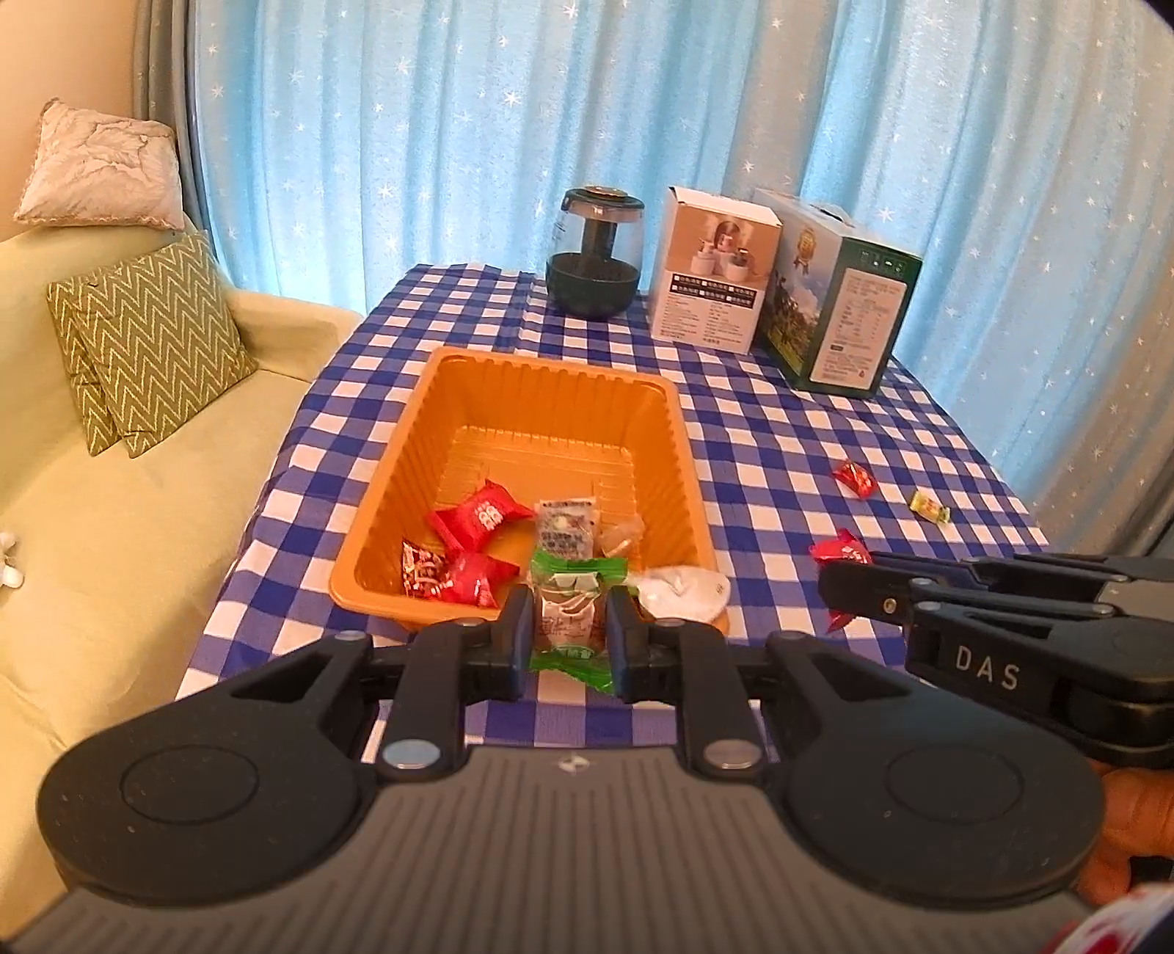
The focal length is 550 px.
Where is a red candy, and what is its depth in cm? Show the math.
Position in the image: (467, 525)
Edge pixels: (442, 540), (510, 496)
Size in pixels = √((510 − 442)² + (540 − 496)²) = 81 px
True size ≈ 5.7 cm
Depth = focal length × true size ÷ size in pixels = 550 × 5.7 ÷ 81 = 38.7 cm
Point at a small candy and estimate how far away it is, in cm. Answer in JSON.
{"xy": [923, 505], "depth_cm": 48.2}
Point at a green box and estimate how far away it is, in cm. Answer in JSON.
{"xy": [841, 286], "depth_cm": 55.0}
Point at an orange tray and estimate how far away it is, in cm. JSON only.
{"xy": [544, 428], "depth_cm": 49.0}
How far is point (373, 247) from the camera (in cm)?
105.3
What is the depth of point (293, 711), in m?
0.064
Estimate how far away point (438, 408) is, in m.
0.436
